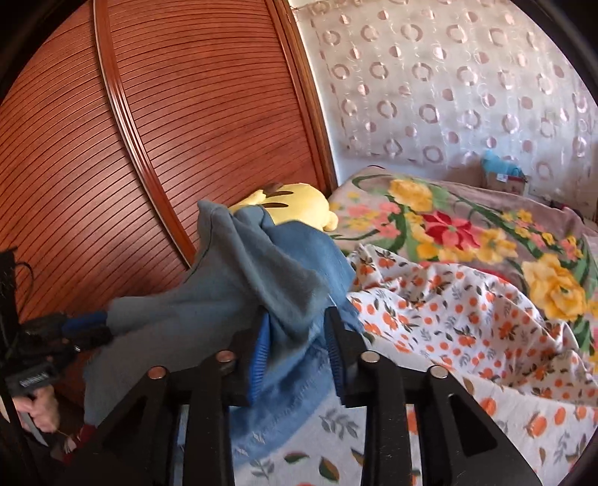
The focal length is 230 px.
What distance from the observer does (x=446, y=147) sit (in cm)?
123.2

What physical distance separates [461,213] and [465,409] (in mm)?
849

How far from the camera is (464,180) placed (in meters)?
1.267

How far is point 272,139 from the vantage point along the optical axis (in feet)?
2.525

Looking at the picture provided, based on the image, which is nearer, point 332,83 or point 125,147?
point 125,147

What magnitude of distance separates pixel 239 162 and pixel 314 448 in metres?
0.746

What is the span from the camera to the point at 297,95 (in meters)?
0.792

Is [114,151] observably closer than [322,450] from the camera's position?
No

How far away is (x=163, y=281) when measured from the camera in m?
0.613

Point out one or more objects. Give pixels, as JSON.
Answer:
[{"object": "orange-print sheet", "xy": [449, 337]}, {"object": "bed", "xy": [467, 322]}]

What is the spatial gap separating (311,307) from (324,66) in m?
1.904

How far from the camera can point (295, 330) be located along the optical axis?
0.397 feet

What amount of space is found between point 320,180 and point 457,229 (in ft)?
2.133

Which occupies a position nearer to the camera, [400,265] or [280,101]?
[400,265]

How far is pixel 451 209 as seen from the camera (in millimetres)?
706

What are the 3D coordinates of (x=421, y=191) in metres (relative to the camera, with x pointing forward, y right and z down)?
(0.804, 0.481, -0.250)

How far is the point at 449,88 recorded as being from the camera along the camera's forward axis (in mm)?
945

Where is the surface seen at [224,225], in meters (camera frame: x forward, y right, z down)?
(0.145, -0.048, -0.019)
